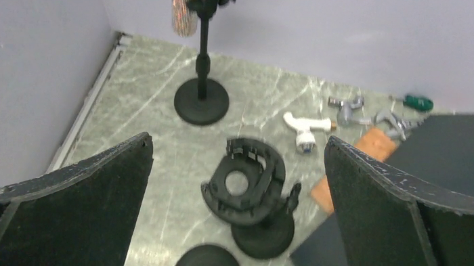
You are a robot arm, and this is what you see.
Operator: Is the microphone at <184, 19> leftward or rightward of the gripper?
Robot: left
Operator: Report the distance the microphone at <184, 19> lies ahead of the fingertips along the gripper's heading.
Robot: 276 mm
